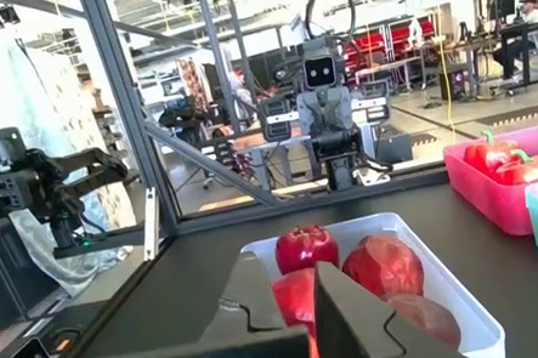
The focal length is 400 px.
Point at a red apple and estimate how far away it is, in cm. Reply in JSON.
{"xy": [306, 246], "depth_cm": 42.6}
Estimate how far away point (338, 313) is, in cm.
7.9
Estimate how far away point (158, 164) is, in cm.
80.3
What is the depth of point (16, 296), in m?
3.006
